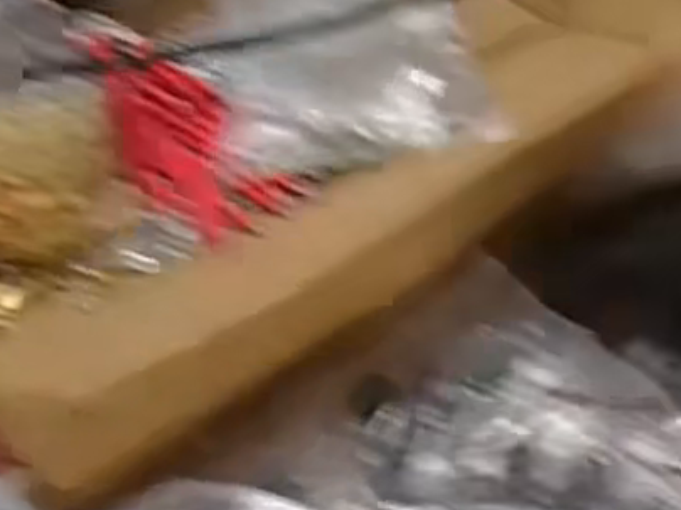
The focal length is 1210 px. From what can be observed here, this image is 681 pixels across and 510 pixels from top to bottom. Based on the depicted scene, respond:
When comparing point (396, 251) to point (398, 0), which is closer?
point (396, 251)

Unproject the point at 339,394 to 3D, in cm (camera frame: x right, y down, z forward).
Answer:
(0.0, 5.0, 43.2)

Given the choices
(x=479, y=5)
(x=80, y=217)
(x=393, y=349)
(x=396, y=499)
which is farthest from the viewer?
(x=479, y=5)

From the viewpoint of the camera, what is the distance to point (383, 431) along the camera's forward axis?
0.425 metres

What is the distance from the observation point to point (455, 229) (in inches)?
16.75

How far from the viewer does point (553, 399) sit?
0.414 meters

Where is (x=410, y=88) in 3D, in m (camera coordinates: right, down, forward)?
(0.031, -0.073, 0.532)

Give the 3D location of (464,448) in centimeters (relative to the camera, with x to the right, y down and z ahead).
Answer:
(4.3, 6.7, 41.8)

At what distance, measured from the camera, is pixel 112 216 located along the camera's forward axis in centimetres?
49.5

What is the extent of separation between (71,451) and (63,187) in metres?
0.142

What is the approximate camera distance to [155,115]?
536 mm

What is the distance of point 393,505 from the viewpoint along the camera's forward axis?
0.387m

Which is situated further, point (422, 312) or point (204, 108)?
point (204, 108)

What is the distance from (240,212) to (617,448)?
17.8 centimetres

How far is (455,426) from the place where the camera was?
423 millimetres

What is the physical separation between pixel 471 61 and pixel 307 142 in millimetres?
87

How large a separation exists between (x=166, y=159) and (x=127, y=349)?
0.353ft

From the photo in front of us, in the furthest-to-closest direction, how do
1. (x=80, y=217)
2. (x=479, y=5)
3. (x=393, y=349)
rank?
(x=479, y=5), (x=80, y=217), (x=393, y=349)

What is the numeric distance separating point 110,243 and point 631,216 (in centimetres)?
20.6

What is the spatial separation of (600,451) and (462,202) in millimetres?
97

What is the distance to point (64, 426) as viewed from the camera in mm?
384

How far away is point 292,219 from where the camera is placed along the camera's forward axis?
48.5cm

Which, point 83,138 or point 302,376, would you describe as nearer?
point 302,376
